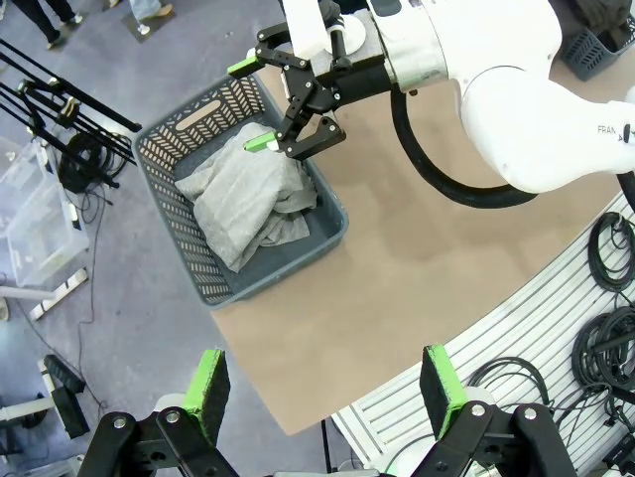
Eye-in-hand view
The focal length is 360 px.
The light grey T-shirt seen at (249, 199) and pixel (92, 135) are 0.99 m apart.
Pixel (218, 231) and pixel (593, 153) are 0.49 m apart.
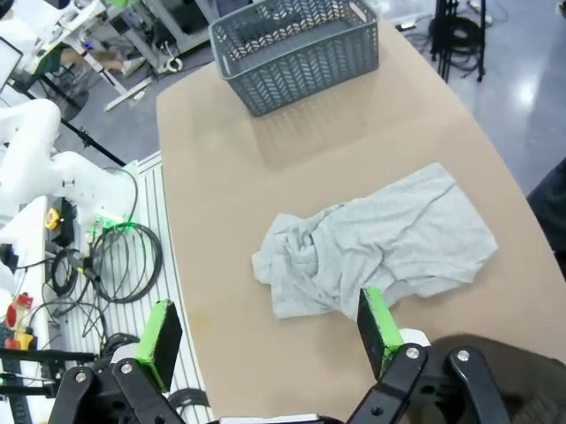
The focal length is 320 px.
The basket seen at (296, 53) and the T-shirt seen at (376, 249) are 0.34 m apart.
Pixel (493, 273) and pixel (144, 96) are 2.46 m apart.
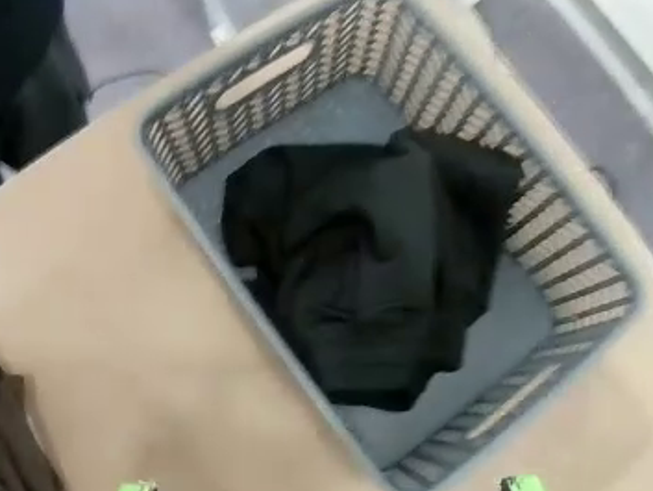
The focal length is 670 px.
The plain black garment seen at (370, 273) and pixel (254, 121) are 0.22 m apart.
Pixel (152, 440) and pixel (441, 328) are 0.23 m apart.
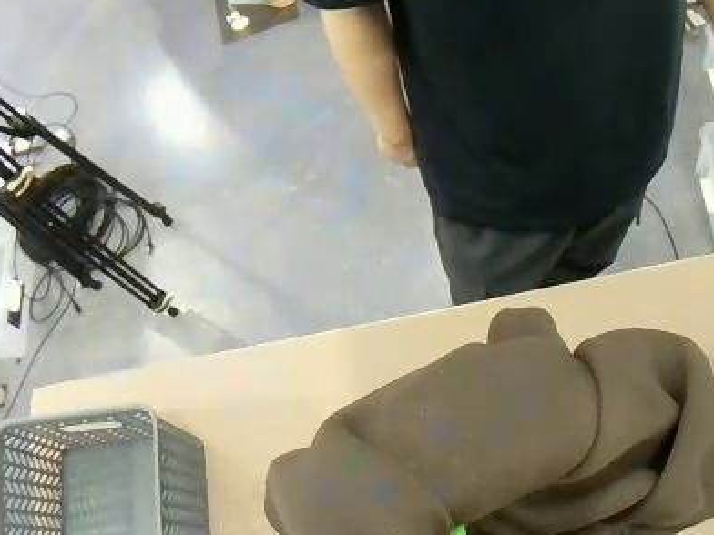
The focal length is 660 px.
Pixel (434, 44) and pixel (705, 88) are 1.54 m apart.
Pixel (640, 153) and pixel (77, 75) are 2.22 m apart.
